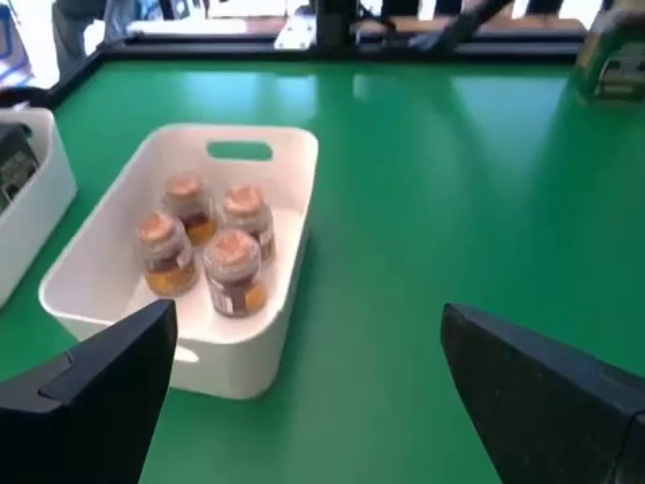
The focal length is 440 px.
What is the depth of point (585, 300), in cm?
30.3
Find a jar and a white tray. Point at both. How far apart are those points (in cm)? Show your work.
Jar: at (233, 253), depth ≈ 28.4 cm
White tray: at (96, 291), depth ≈ 29.8 cm
Offset in the image plane ≈ 9.9 cm
Depth offset = 29.8 - 28.4 = 1.4 cm
Distance = √(offset in the image plane² + depth offset²) = √(9.9² + 1.4²) = 10.0 cm
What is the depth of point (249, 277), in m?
0.29
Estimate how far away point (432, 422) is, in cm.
25.5
